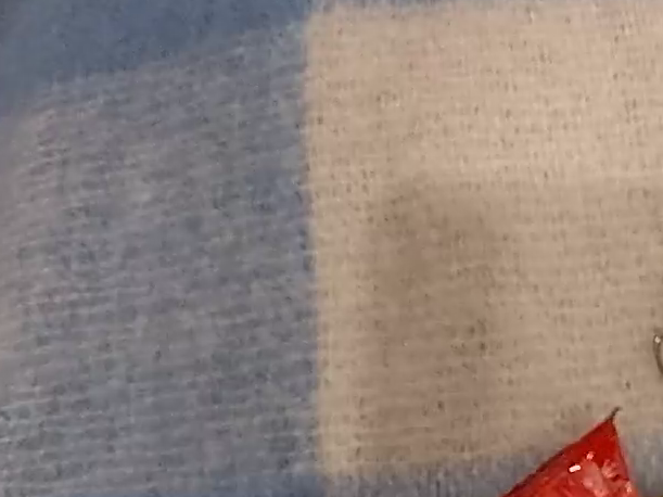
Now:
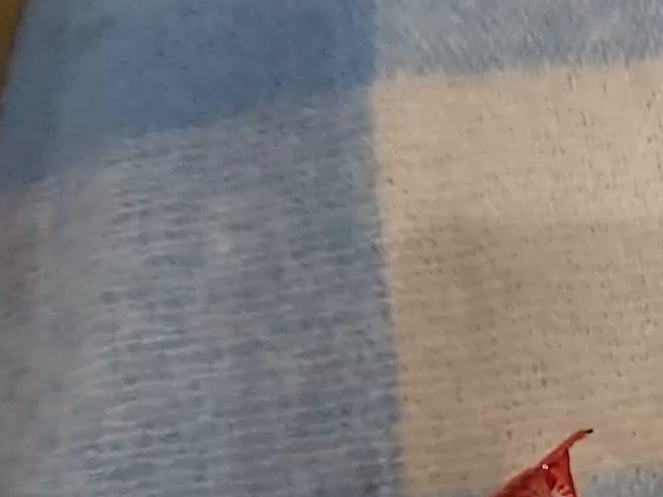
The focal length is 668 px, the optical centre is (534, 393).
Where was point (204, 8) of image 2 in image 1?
out of view
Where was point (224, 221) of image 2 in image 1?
[145, 169]
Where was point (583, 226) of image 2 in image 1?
[534, 170]
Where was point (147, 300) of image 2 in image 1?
[63, 254]
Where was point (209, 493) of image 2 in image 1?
[119, 464]
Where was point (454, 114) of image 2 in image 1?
[395, 48]
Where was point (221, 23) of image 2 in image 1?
out of view
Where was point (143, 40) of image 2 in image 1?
out of view
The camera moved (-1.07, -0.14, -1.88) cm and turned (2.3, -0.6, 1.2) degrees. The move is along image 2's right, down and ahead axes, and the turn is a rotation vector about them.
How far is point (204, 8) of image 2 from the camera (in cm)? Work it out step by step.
Match in image 1: out of view, so can't triangulate
Depth ~ 14.5 cm
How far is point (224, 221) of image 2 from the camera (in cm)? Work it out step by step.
Match in image 1: (145, 169)
Lens distortion: too large to triangulate
Depth ~ 14.1 cm
